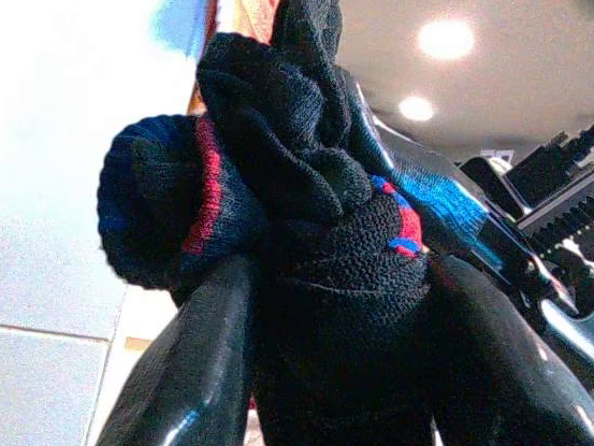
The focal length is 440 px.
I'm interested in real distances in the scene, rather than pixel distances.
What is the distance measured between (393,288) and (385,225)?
1.2 cm

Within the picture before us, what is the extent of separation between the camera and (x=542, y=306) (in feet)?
0.375

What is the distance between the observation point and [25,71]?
302 mm

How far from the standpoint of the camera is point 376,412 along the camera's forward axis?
84 millimetres

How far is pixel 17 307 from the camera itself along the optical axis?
32.4 centimetres

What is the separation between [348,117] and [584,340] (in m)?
0.094

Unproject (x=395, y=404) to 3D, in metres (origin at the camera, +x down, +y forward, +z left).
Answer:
(0.035, 0.083, -0.019)

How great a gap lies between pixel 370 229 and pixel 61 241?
0.312 m

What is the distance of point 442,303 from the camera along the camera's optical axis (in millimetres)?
79

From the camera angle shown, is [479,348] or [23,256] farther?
[23,256]

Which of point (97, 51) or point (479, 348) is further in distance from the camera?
point (97, 51)

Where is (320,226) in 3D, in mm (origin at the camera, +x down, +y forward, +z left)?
(1, 84, -5)

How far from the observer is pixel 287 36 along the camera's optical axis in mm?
101

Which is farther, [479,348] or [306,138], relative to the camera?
[306,138]

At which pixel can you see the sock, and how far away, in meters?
[317, 245], 0.082 meters

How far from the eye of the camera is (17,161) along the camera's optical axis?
0.308 m

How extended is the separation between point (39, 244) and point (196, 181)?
0.289 metres

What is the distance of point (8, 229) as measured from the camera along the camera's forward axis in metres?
0.313
